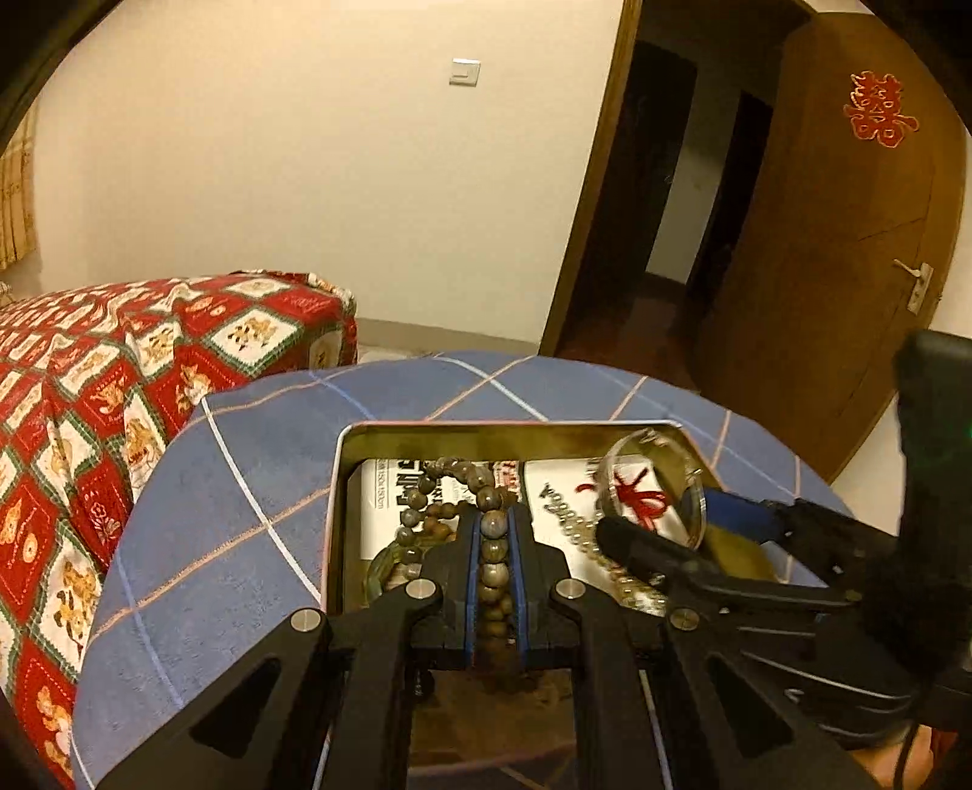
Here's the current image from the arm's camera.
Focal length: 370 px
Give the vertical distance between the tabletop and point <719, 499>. Approximately 2.1 in
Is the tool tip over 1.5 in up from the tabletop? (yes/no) Yes
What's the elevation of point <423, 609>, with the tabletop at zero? Approximately 3.2 in
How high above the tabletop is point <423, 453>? Approximately 0.6 in
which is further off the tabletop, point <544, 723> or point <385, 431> Point <385, 431>
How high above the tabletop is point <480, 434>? Approximately 1.2 in
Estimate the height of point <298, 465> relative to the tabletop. Approximately 0.0 in
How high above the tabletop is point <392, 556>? Approximately 0.7 in
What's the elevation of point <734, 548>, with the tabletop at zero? Approximately 1.3 in
